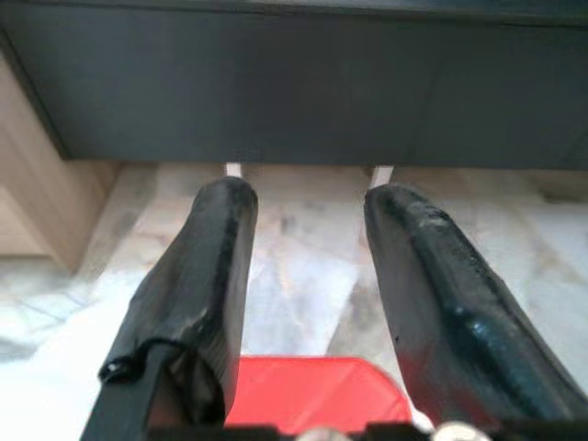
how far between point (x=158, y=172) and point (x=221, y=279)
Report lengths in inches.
Somewhere around 45.6in.

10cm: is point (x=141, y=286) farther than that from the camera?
No.

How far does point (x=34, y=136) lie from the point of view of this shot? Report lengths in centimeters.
The camera is 73.9cm from point (x=34, y=136).

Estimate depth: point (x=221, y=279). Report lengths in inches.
It's roughly 2.4in from the lens.

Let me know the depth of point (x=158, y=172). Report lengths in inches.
Estimated at 44.9in.

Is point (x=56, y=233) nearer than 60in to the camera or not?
Yes.

